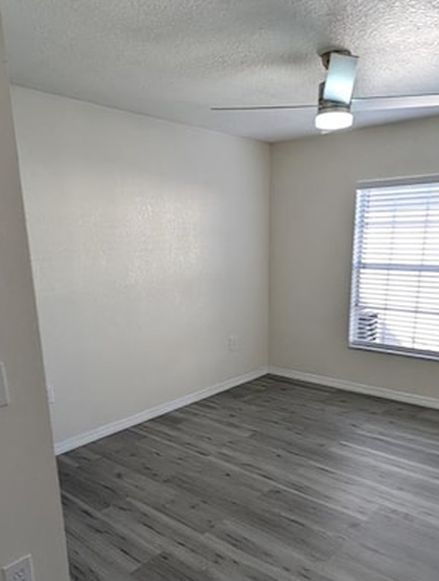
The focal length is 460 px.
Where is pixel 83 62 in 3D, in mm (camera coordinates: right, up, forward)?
(-698, 1125, 2619)

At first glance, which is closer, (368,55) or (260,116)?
(368,55)

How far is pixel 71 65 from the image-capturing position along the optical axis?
105 inches

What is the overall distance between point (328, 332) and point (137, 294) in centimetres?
198

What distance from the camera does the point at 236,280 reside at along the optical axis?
464 cm

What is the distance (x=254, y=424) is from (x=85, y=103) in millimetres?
2623

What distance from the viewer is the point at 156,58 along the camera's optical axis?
2575 millimetres

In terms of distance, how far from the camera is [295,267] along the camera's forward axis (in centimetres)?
481

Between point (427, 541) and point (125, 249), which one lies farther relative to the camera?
point (125, 249)

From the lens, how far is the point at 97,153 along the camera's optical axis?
3.40m

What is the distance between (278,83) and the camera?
3077 mm

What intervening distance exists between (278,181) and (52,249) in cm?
253

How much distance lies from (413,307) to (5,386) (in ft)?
11.8

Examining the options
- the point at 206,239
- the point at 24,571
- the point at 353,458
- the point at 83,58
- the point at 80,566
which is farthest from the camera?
the point at 206,239

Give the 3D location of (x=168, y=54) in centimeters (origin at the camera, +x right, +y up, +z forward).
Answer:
(-25, 112, 252)

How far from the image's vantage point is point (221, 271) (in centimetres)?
446

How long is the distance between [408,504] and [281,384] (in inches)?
89.2

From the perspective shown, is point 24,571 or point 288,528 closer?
point 24,571

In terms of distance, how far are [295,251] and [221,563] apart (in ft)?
10.9

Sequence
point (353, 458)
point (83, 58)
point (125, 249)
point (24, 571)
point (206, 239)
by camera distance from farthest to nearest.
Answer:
point (206, 239)
point (125, 249)
point (353, 458)
point (83, 58)
point (24, 571)

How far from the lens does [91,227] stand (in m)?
3.38

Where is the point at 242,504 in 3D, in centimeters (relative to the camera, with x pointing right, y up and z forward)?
(13, -125, 250)

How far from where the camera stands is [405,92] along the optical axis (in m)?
3.32
